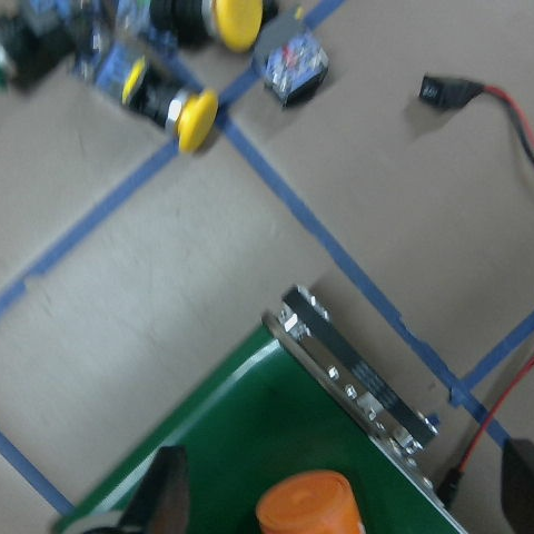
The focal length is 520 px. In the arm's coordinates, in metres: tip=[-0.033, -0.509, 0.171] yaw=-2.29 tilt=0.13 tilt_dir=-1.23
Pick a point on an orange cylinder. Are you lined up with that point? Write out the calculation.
Orange cylinder: pixel (313, 501)
Spot straight below the gripper: (313, 383)
Gap right in the picture: about -0.003 m
Gap up in the picture: about -0.047 m
Picture right, in the arm's axes = (cos(yaw), sin(yaw)) = (cos(-2.29), sin(-2.29)) = (-0.659, -0.752)
Picture up, in the arm's axes = (-sin(yaw), cos(yaw)) = (0.752, -0.659)
Move = gap right * picture right + gap up * picture up = -0.003 * (-0.659, -0.752) + (-0.047) * (0.752, -0.659) = (-0.033, 0.033) m
Goal = tip + move = (-0.033, -0.509) + (-0.033, 0.033) = (-0.066, -0.476) m
Length of the move = sqrt((-0.033)^2 + 0.033^2) = 0.047 m
Lined up (within 0.02 m)? 0.047 >= 0.02, so no
